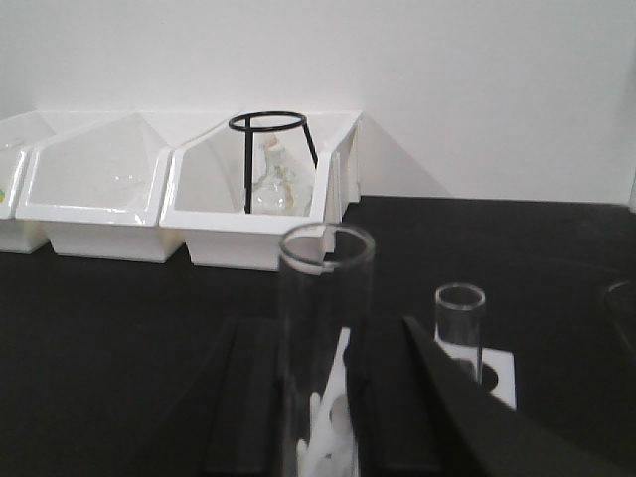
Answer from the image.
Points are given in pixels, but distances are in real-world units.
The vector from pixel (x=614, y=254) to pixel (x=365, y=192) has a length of 11.4 in.
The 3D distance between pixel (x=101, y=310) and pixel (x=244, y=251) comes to 5.2 in.
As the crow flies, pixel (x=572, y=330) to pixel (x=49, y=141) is 20.7 in.
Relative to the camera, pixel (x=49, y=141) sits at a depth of 20.6 in.
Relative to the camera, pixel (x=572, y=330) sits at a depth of 14.7 in.
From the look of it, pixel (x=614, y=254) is 18.6 in from the camera.
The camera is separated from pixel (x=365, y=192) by 25.5 in.
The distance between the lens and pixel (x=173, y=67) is 25.2 in.
